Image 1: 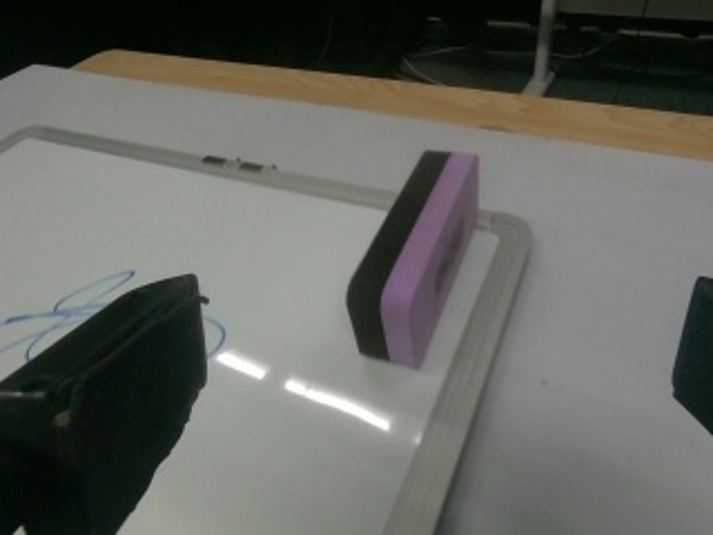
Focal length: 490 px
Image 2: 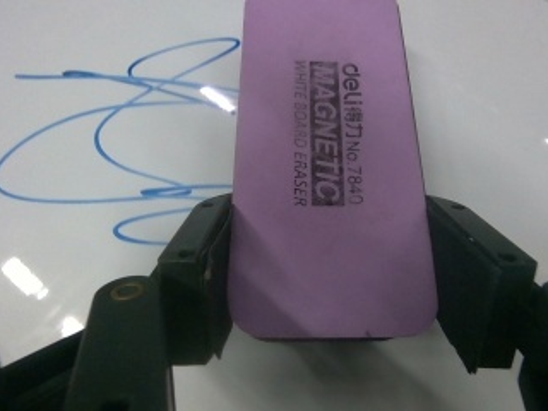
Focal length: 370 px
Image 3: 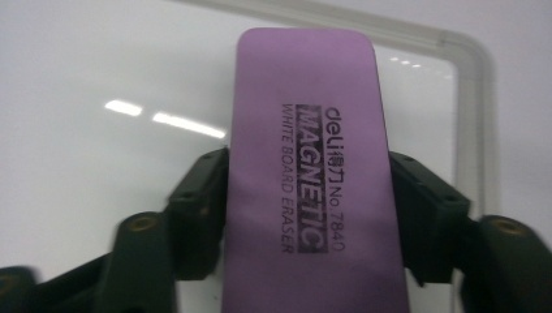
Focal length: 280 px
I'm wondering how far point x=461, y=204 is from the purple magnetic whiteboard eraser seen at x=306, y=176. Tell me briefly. Close to 1.4 in.
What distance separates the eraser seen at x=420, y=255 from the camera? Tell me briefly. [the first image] Somewhere near 8.1 in.
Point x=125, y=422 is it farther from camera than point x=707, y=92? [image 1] no
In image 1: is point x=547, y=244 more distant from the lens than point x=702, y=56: no
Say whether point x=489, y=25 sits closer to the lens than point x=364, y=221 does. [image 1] no
